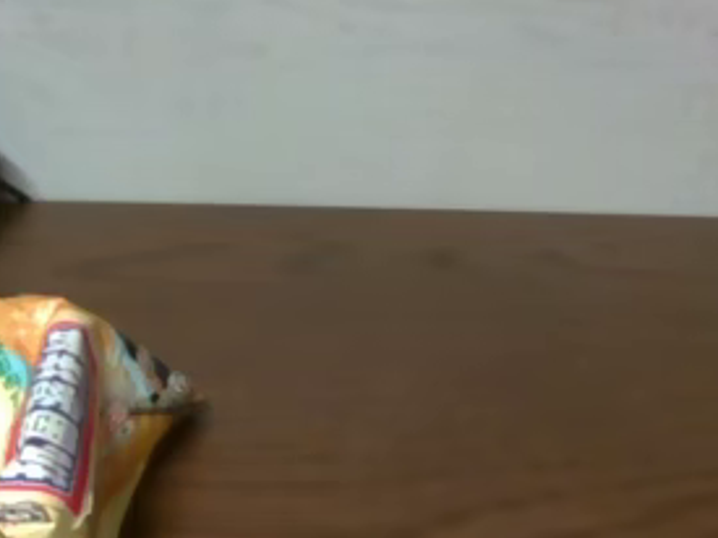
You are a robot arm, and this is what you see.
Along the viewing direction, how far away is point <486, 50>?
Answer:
0.564 m
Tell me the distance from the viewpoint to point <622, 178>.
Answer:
0.606 m
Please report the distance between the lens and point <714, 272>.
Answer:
0.537 m
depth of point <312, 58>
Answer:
0.563 m
